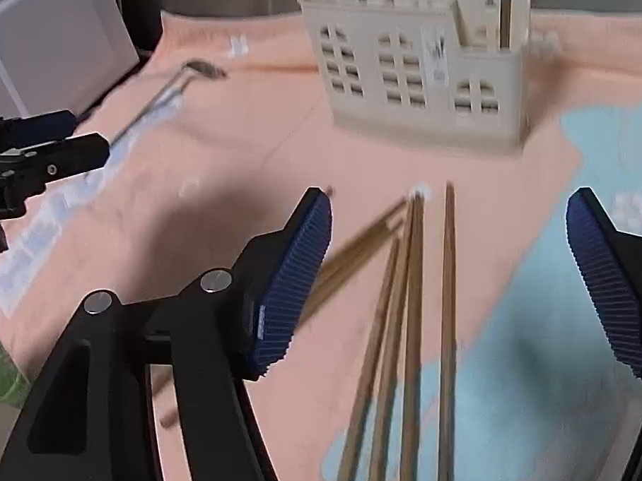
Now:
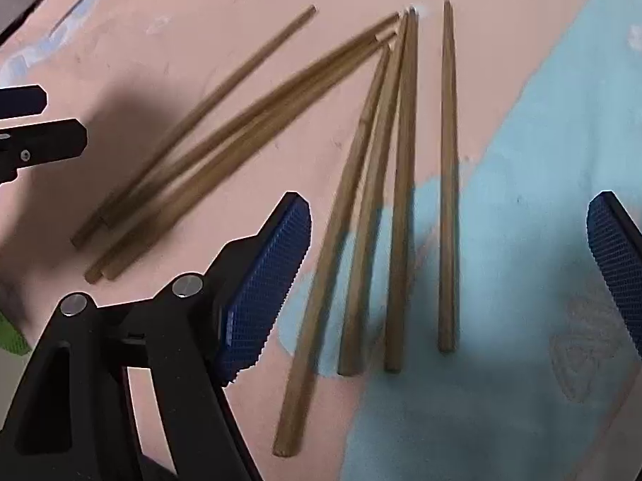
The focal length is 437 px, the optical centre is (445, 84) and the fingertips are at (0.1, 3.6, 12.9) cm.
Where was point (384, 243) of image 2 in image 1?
[398, 411]
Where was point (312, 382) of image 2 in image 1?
out of view
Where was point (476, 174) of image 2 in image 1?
[469, 357]
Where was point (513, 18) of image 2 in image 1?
[509, 195]
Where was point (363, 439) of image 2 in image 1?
out of view
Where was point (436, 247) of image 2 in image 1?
[437, 415]
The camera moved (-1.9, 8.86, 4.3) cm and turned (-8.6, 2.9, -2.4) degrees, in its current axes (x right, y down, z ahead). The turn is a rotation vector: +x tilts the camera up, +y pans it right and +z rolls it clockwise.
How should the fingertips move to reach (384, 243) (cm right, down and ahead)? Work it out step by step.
Match in image 1: (398, 411)
Lens distortion: too large to triangulate
Depth by eye ~ 18.4 cm
Right of the camera ~ -2.7 cm
Down from the camera ~ 7.1 cm
Offset = (right, down, depth) - fingertips = (-2.7, 7.1, 18.4) - (0.1, 3.6, 12.9) = (-2.8, 3.5, 5.5) cm
Is that point where the fingertips would close? no
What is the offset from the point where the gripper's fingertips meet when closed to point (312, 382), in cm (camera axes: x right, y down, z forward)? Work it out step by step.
Match in image 1: out of view, so can't triangulate
Depth by eye ~ 13.5 cm
Right of the camera ~ -5.2 cm
Down from the camera ~ 11.6 cm
Offset = (right, down, depth) - fingertips = (-5.2, 11.6, 13.5) - (0.1, 3.6, 12.9) = (-5.3, 8.0, 0.6) cm
Is that point where the fingertips would close? no
